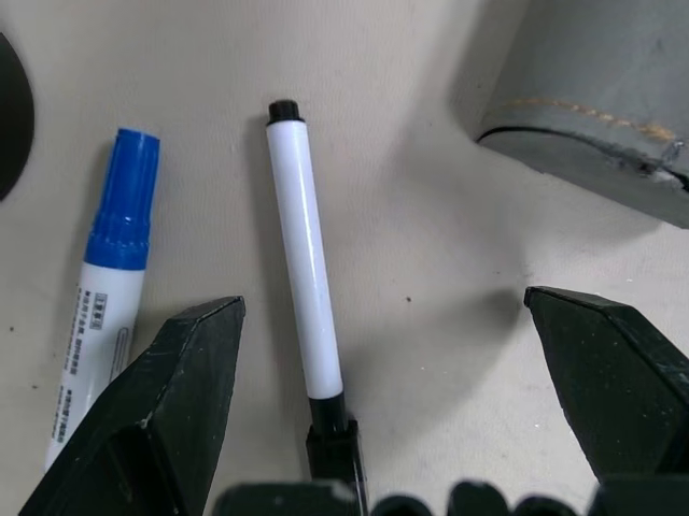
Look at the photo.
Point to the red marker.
can't see any red marker
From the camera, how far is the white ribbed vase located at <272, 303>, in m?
not found
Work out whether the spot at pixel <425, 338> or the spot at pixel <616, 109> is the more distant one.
spot at pixel <425, 338>
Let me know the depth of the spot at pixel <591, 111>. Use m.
0.081
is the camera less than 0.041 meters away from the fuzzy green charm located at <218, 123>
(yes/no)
not in frame
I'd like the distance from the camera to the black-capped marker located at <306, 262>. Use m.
0.102
